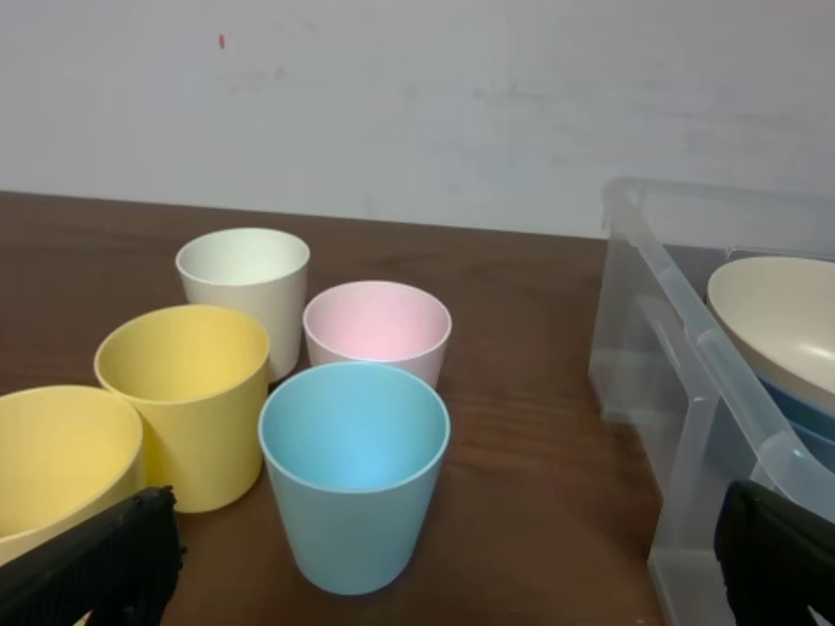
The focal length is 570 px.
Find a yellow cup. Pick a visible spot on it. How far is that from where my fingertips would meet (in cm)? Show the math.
Where the fingertips would meet: pixel (432, 514), depth ≈ 9.5 cm
Yellow cup: pixel (180, 359), depth ≈ 29.6 cm
Ahead = object depth − fingertip depth = 29.6 − 9.5 = 20.1 cm
Right of the fingertips ≈ -13.5 cm
Down from the fingertips ≈ -1.0 cm
Total distance = √(ahead² + right² + down²) = √(20.1² + (-13.5)² + (-1.0)²) = 24.2 cm
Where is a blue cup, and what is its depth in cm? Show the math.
Location: (354, 418)
Edge pixels: (306, 578), (375, 363)
Span in pixels = √((375 − 306)² + (578 − 363)²) = 226 px
Real span ≈ 10.0 cm
Distance = focal length × real span ÷ span in pixels = 570 × 10.0 ÷ 226 = 25.2 cm
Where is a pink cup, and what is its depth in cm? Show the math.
Location: (373, 320)
Edge pixels: (305, 315), (445, 339)
Span in pixels = √((445 − 305)² + (339 − 315)²) = 142 px
Real span ≈ 7.6 cm
Distance = focal length × real span ÷ span in pixels = 570 × 7.6 ÷ 142 = 30.5 cm
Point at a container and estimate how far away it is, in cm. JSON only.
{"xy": [721, 233], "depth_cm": 37.7}
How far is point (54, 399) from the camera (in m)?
0.228
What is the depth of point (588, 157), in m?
0.570
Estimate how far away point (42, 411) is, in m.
0.228
